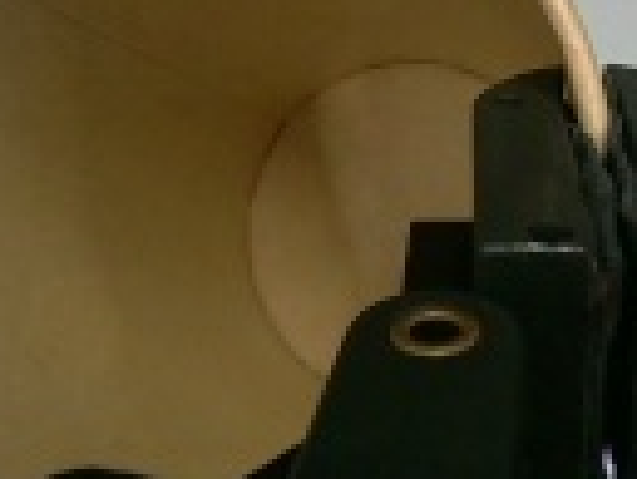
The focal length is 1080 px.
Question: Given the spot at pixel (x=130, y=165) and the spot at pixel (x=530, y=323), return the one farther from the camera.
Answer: The spot at pixel (x=130, y=165) sits farther back.

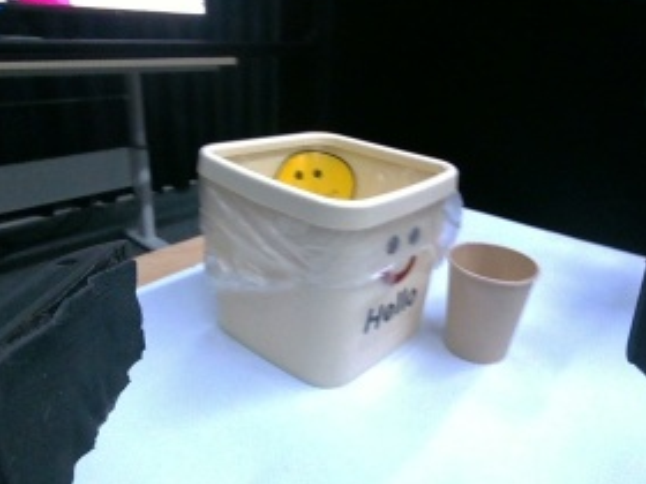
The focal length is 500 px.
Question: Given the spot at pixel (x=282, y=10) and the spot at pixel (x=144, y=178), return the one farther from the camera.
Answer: The spot at pixel (x=282, y=10) sits farther back.

